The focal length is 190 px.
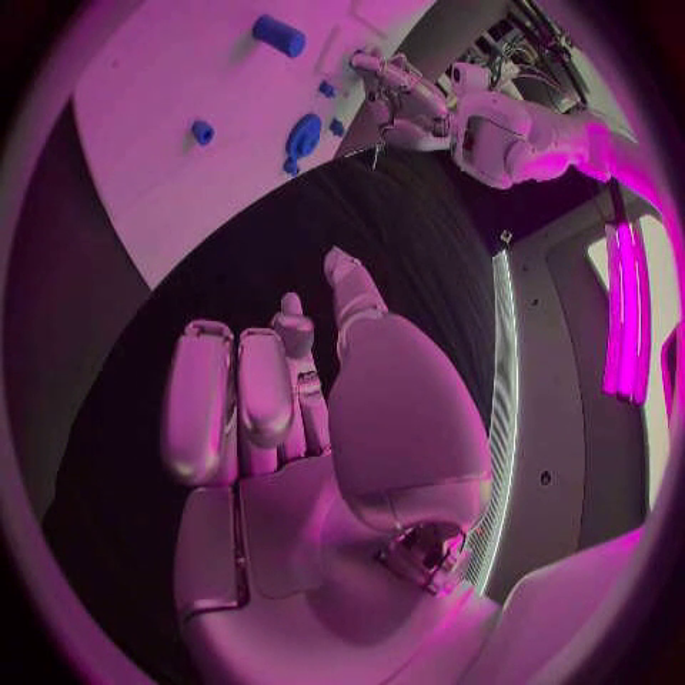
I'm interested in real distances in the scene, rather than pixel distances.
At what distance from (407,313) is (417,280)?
0.215m

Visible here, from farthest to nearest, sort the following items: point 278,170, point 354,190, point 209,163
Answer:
point 354,190, point 278,170, point 209,163

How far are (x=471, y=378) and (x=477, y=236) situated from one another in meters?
1.722

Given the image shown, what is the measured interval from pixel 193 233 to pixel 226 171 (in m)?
0.068

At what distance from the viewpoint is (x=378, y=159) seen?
1.142 m

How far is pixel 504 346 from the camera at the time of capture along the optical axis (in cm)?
138.9

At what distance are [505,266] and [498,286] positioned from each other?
465 millimetres

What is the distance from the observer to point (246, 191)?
20.9cm

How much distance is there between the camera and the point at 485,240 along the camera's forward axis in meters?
2.051

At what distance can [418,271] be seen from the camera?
39.10 inches

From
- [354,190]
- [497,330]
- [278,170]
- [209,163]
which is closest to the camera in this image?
[209,163]

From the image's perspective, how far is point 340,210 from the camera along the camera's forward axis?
2.682 ft

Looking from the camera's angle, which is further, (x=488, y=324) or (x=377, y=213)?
(x=488, y=324)

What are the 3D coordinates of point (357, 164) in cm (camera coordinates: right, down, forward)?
(12.5, -87.5, 98.8)

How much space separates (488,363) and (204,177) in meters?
1.693

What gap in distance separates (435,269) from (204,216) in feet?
4.061

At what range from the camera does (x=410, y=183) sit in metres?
1.264

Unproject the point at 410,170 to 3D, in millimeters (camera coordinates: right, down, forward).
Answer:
(637, -1200, 1351)

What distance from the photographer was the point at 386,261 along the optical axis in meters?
0.878

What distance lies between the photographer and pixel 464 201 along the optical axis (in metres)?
1.978

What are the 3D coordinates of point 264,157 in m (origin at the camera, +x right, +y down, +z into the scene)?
(-0.090, -0.184, 0.187)

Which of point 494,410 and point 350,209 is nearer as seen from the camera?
point 350,209

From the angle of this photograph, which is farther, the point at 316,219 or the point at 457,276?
the point at 457,276
